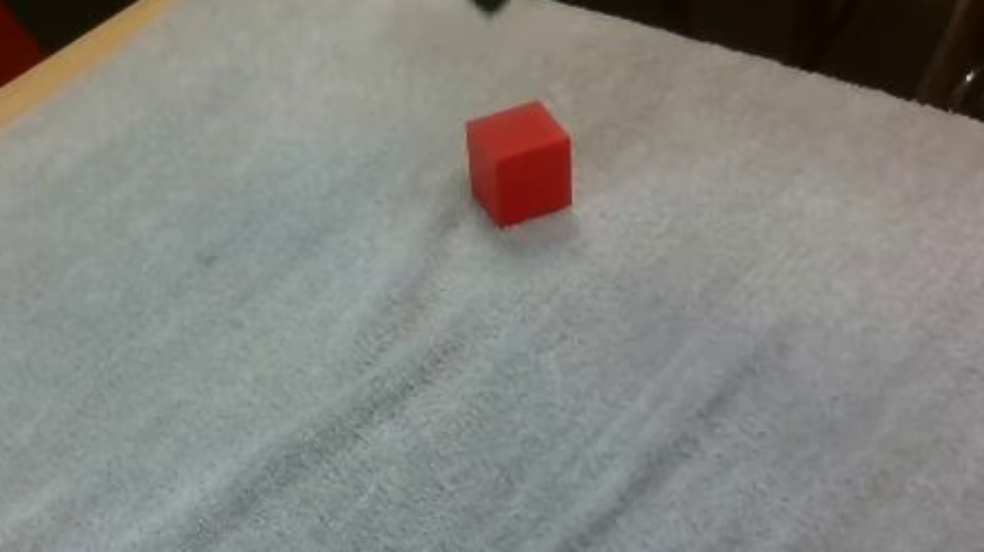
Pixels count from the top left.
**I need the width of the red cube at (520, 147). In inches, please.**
Approximately 2.0 inches.

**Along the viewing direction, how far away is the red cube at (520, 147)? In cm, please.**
Estimated at 63.0 centimeters.

